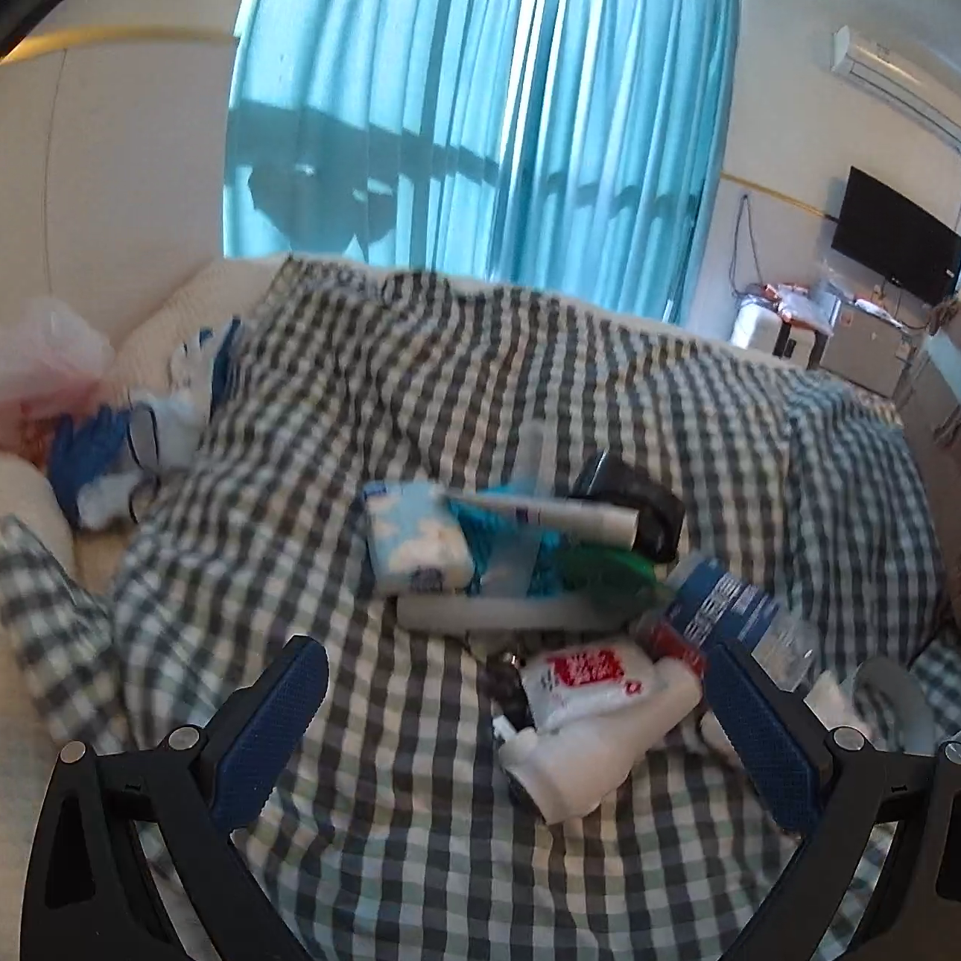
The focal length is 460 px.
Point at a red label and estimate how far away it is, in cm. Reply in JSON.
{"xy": [579, 667], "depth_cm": 21.7}
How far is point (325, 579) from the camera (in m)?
0.23
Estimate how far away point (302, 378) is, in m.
0.32
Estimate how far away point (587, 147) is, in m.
1.56
